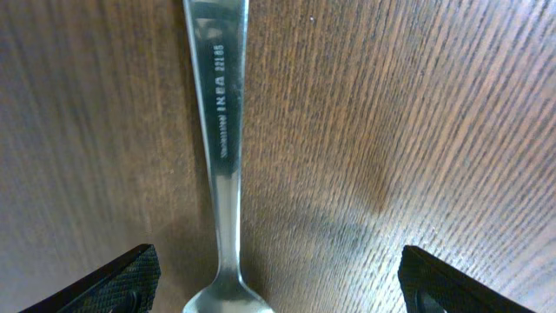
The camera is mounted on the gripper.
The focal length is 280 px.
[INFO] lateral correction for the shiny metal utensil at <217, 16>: Left.
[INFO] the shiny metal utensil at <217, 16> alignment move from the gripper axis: 15 mm to the left; 73 mm up.
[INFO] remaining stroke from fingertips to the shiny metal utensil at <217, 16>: 8 mm.
